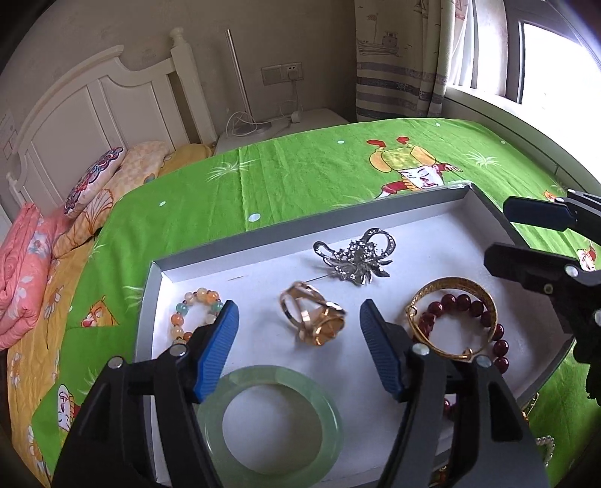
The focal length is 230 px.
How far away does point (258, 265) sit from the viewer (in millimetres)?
179

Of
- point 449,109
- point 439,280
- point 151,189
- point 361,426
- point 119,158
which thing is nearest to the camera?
point 361,426

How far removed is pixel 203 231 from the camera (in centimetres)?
22.4

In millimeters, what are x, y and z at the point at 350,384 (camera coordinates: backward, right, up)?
(-114, 29, -79)

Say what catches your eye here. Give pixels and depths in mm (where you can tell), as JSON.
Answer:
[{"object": "pastel bead bracelet", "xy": [195, 312]}, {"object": "green jade bangle", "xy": [271, 424]}, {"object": "gold bangle", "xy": [451, 319]}, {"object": "dark red bead bracelet", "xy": [470, 312]}, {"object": "shallow grey tray", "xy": [158, 285], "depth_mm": 159}]

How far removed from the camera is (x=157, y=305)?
15.0 centimetres

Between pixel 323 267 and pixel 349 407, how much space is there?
0.327 ft

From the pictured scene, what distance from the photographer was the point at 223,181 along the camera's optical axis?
287mm

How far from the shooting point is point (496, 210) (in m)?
0.145

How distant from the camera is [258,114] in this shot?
899mm

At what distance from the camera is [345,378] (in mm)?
117

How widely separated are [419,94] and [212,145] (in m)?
0.821

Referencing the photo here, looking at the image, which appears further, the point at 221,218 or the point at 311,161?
the point at 311,161

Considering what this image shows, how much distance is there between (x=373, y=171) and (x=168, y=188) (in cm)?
29.6

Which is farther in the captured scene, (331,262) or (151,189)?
(151,189)

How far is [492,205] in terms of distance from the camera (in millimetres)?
148

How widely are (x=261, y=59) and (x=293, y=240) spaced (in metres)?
0.966

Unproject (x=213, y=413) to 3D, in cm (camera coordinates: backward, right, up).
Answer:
(-10.0, -4.9, -9.4)
